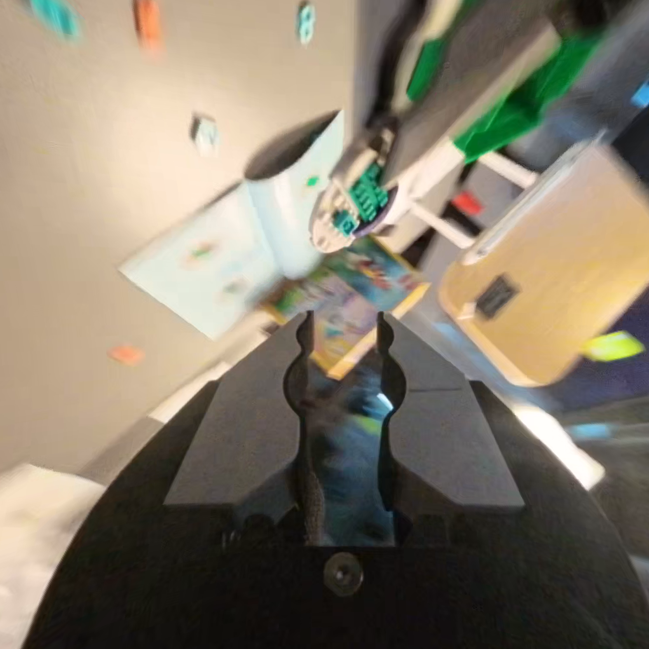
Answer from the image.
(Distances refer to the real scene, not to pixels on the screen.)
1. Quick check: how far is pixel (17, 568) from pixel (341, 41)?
66.4 cm or so.
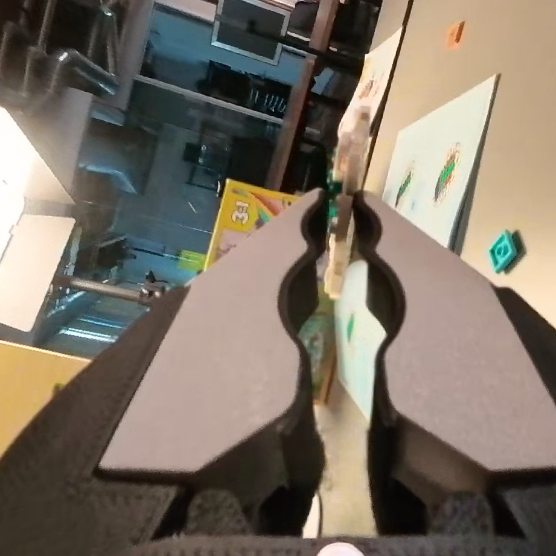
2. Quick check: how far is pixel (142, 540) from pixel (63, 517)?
1.1 cm or so.
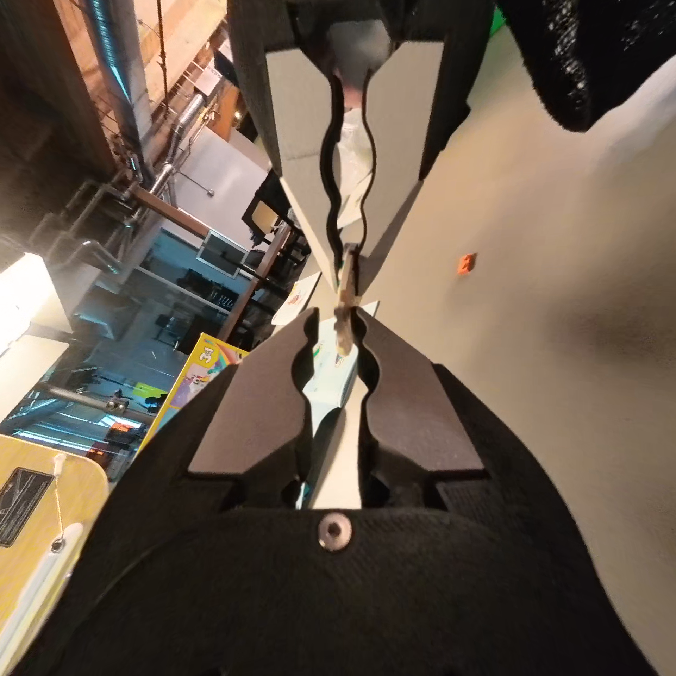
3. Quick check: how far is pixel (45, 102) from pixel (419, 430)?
505.0 cm or so.
